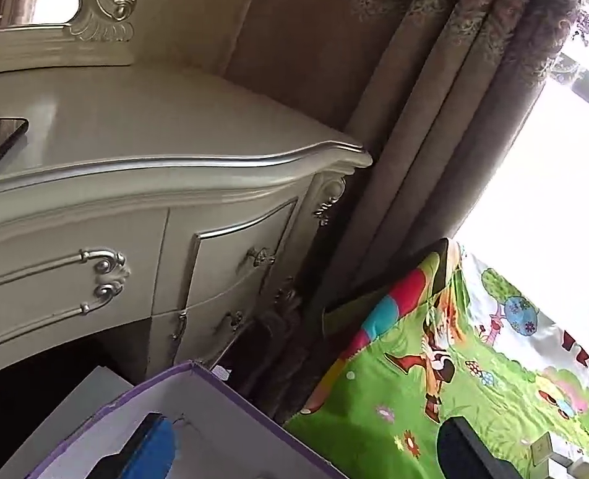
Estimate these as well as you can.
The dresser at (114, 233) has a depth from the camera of 12.3in.
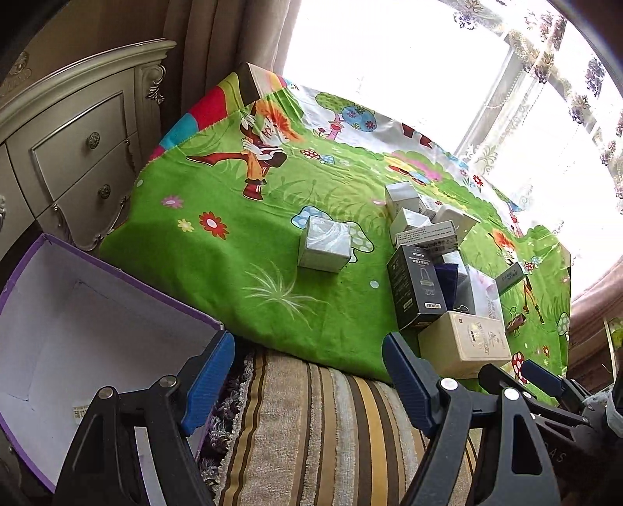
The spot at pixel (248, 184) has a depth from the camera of 11.7in.
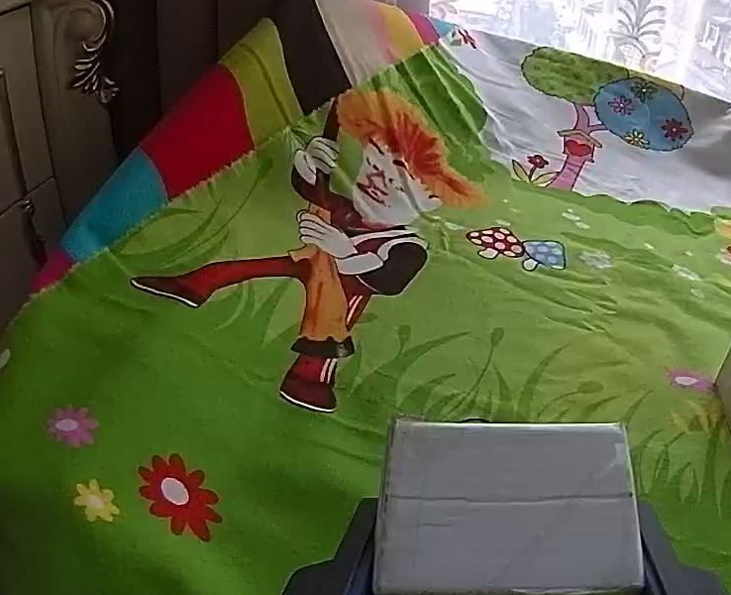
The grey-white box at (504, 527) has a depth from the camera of 3.6in.
